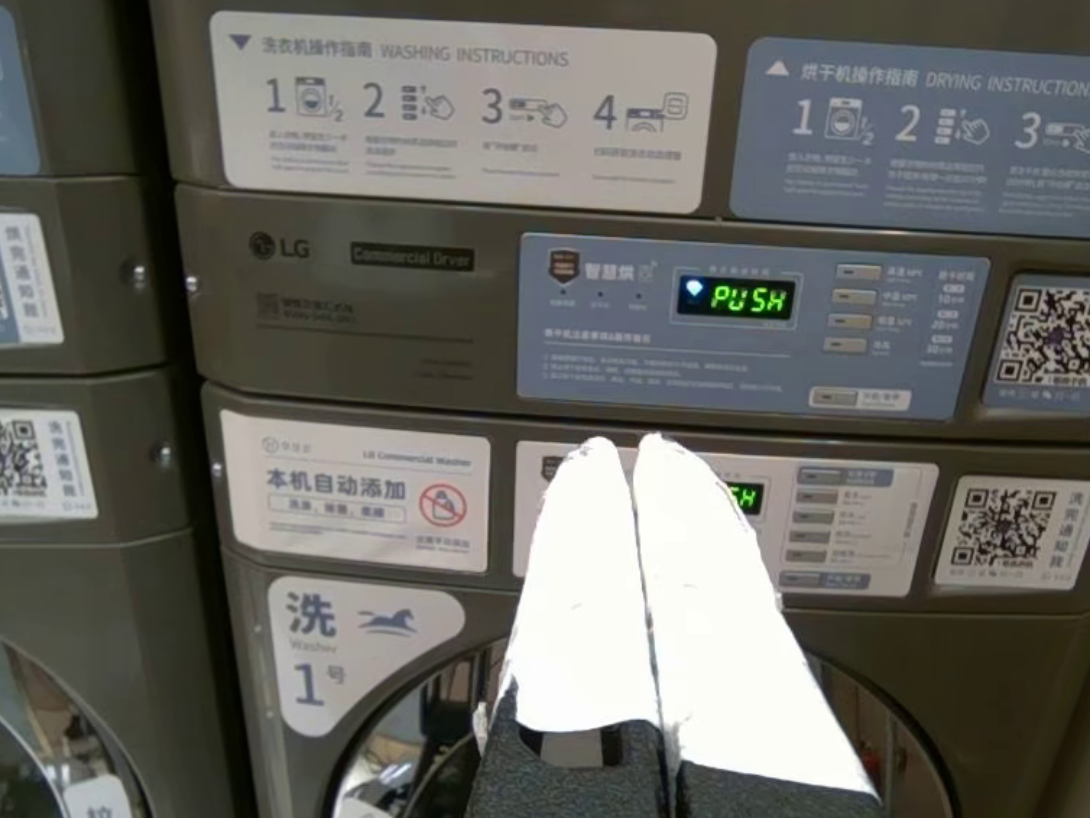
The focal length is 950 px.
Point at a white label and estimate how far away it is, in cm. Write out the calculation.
Position in the image: (378, 107)
Edges: (218, 98), (707, 124)
Size in the image = sqrt((707 - 218)^2 + (124 - 98)^2) = 490 px
True size ≈ 28.1 cm
Depth = focal length * true size / size in the image = 950 * 28.1 / 490 = 54.5 cm
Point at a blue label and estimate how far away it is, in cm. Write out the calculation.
Position in the image: (904, 136)
Edges: (989, 232), (999, 53)
Size in the image = sqrt((999 - 989)^2 + (232 - 53)^2) = 179 px
True size ≈ 9.5 cm
Depth = focal length * true size / size in the image = 950 * 9.5 / 179 = 50.4 cm
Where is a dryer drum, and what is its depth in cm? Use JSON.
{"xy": [409, 769], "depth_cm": 76.8}
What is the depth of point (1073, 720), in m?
0.80
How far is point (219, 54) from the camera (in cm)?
53.2
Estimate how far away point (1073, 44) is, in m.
0.50
